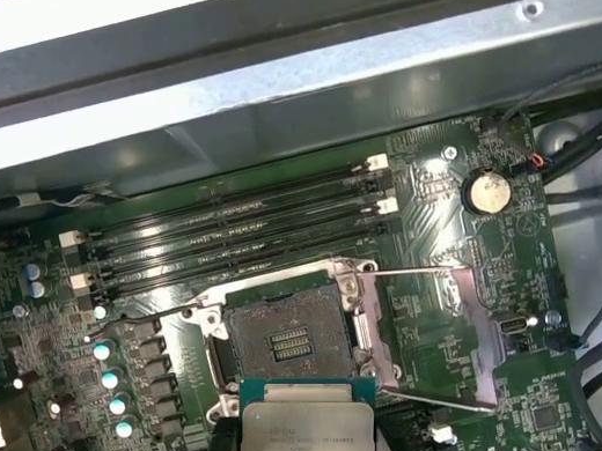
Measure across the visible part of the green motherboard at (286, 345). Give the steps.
True size ≈ 28.1 cm
Edge pixels: (29, 393), (564, 295)
Size in the image = √((564 − 29)² + (393 − 295)²) = 544 px
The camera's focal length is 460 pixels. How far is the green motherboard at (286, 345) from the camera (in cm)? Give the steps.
Depth = focal length × true size / size in the image = 460 × 28.1 / 544 = 23.8 cm
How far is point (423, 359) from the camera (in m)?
0.239
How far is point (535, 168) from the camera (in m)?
0.215
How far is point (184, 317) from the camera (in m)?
0.234
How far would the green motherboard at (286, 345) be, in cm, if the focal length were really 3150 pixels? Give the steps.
Depth = focal length × true size / size in the image = 3150 × 28.1 / 544 = 162.7 cm
